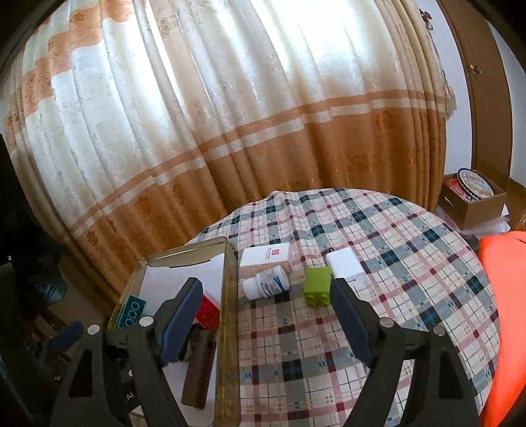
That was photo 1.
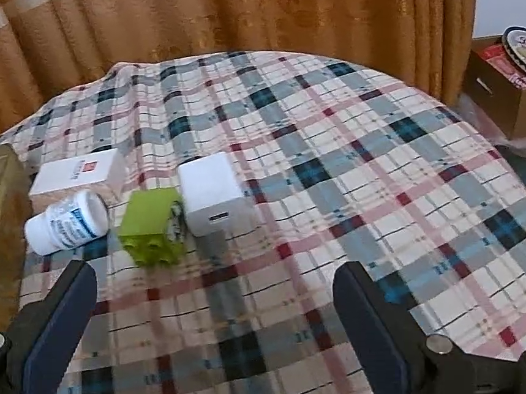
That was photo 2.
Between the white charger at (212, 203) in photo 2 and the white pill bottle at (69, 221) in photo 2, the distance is 9.8 centimetres.
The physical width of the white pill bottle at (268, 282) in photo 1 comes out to 3.5 centimetres.
